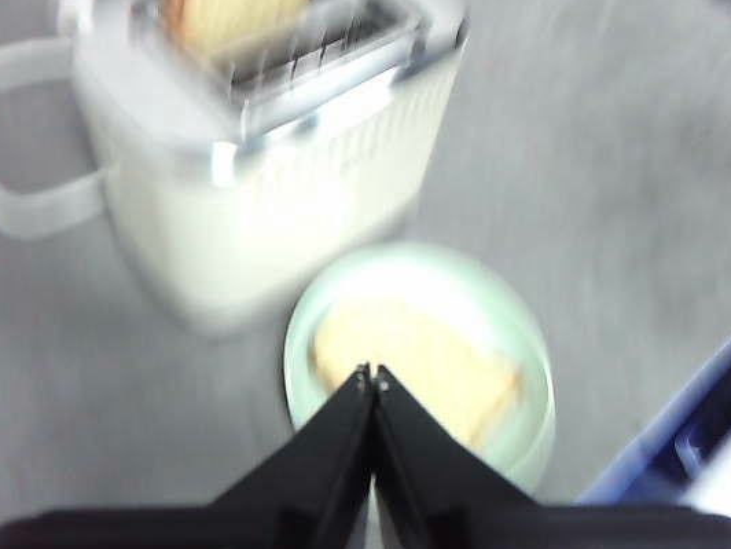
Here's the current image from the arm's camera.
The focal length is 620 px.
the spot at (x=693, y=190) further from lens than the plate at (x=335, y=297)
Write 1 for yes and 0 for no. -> 1
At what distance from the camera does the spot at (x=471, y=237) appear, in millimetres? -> 567 mm
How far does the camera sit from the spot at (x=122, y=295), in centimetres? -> 49.4 cm
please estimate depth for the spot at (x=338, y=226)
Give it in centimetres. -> 47.3 cm
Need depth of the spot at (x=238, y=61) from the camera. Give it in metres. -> 0.391 m
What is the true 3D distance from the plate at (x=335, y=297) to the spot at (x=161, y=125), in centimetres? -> 20.0 cm
